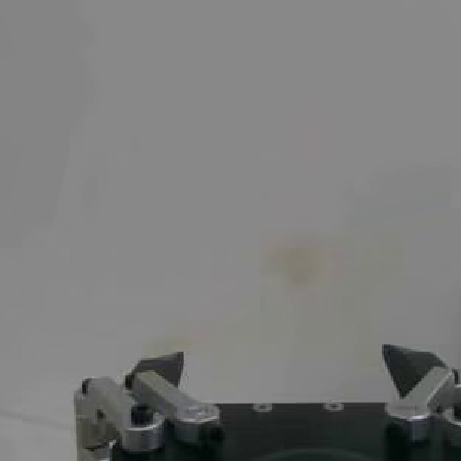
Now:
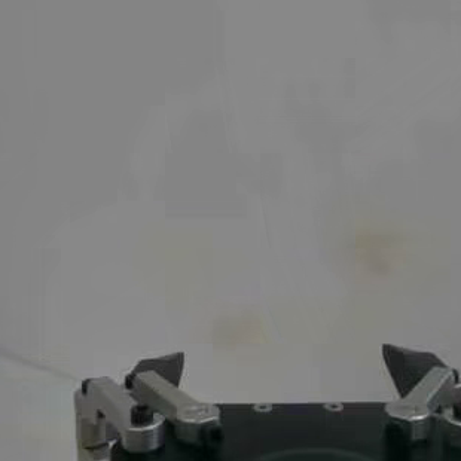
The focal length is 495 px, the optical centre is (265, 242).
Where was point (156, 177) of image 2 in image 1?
[79, 207]
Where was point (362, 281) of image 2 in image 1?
[287, 292]
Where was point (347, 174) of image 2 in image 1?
[265, 192]
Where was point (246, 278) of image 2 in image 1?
[175, 299]
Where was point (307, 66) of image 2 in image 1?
[219, 91]
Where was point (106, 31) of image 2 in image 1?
[17, 66]
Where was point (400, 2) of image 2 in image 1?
[303, 26]
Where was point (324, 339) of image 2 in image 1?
[256, 351]
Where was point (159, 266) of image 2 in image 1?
[88, 294]
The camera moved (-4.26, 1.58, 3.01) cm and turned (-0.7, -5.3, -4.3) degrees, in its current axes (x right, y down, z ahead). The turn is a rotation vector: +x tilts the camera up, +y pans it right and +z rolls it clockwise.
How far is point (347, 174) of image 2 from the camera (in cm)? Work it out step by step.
In image 1: (265, 192)
Lens distortion: small
Corrected for the turn = (265, 192) rotated by (0.7, 5.3, 4.3) degrees = (315, 188)
Disparity in x = 315 - 347 = -32 px
Pixels from centre = 315 - 265 = 50 px
Depth = (focal length * move right - pixels from centre * move ahead) / disparity = (495 * (-4.26) - 50 * 3.01) / (-32) = (-2108.7 - 150.5) / (-32) = -2259.2 / (-32) = 70.6 cm
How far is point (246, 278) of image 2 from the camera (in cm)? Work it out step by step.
In image 1: (175, 299)
Lens distortion: small
Corrected for the turn = (175, 299) rotated by (0.7, 5.3, 4.3) degrees = (218, 287)
Disparity in x = 218 - 246 = -28 px
Pixels from centre = 218 - 265 = -47 px
Depth = (focal length * move right - pixels from centre * move ahead) / disparity = (495 * (-4.26) - (-47) * 3.01) / (-28) = (-2108.7 - (-141.47)) / (-28) = -1967.23 / (-28) = 70.3 cm
